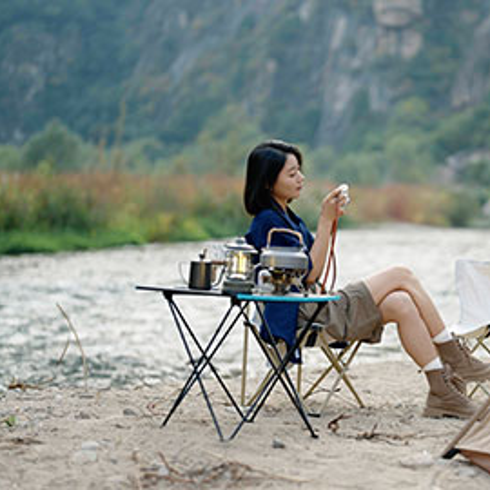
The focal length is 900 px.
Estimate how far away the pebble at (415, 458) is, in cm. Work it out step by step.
Edges: (400, 465), (433, 455)
True size ≈ 11.3 cm
Apparent size = sqrt((433 - 400)^2 + (465 - 455)^2) = 34 px
Distance from the camera = focal length * true size / apparent size = 900 * 11.3 / 34 = 299.1 cm
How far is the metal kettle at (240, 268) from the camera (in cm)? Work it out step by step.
Edges: (241, 237), (238, 293)
True size ≈ 19.6 cm
Apparent size = sqrt((241 - 238)^2 + (293 - 237)^2) = 56 px
Distance from the camera = focal length * true size / apparent size = 900 * 19.6 / 56 = 315.0 cm
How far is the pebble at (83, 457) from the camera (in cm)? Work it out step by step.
Edges: (72, 456), (98, 456)
True size ≈ 8.1 cm
Apparent size = 98 - 72 = 26 px
Distance from the camera = focal length * true size / apparent size = 900 * 8.1 / 26 = 280.4 cm
